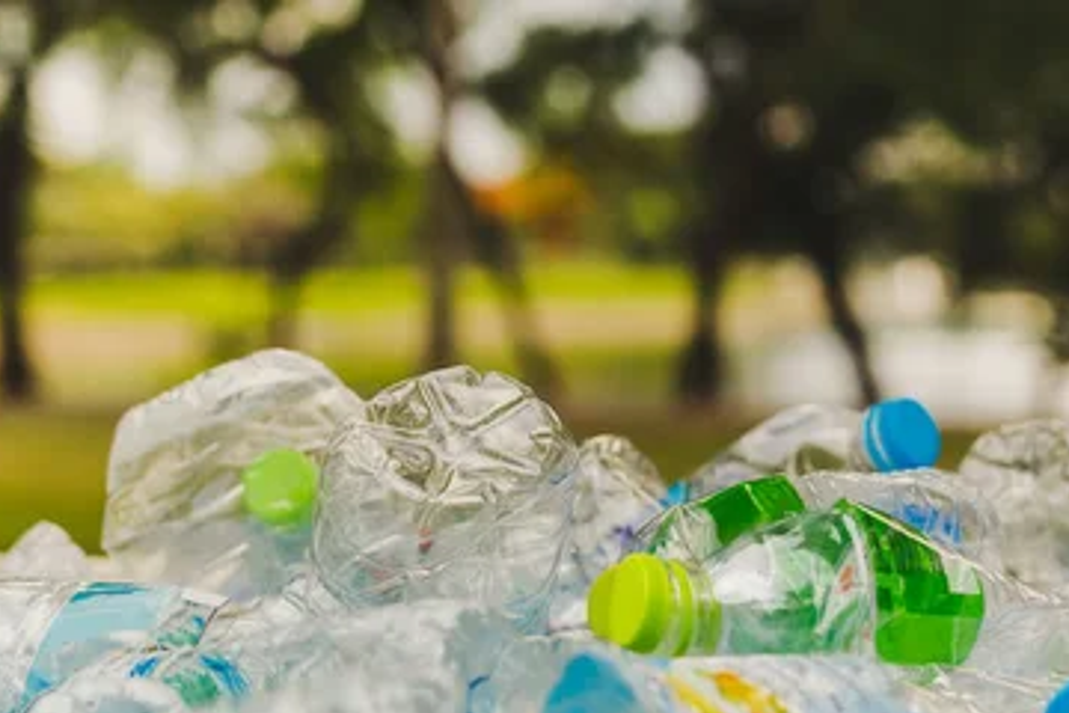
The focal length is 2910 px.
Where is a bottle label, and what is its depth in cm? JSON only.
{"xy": [782, 708], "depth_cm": 79.3}
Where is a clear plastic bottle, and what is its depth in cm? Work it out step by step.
Position in the image: (806, 592)
Edge pixels: (592, 598), (1031, 592)
Apparent span = √((1031 − 592)² + (598 − 592)²) = 439 px
Real span ≈ 13.8 cm
Depth = focal length × real span / apparent span = 2910 × 13.8 / 439 = 91.5 cm
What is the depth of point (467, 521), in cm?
97.8
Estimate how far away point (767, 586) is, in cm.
90.8
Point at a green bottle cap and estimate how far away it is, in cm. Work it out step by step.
Position in the image: (642, 604)
Edge pixels: (586, 601), (693, 610)
Apparent span = √((693 − 586)² + (610 − 601)²) = 107 px
Real span ≈ 3.1 cm
Depth = focal length × real span / apparent span = 2910 × 3.1 / 107 = 84.3 cm
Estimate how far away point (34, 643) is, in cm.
91.1
